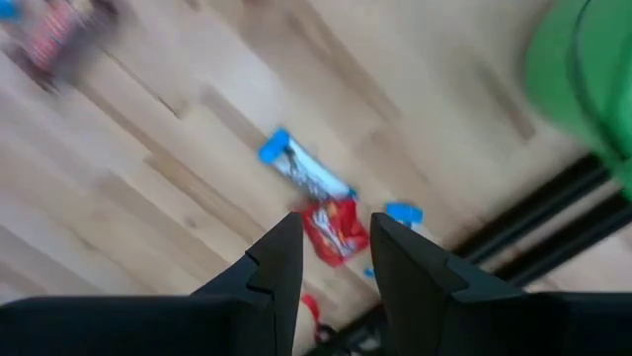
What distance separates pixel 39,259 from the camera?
Approx. 34.3 centimeters.
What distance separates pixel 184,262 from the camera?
Approx. 34.0 centimeters.
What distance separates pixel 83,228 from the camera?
Approx. 32.7 centimeters.
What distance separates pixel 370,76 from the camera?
Approx. 26.6 centimeters.
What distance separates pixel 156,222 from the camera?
Approx. 32.3 centimeters.
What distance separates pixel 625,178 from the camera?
Approx. 15.5 centimeters.
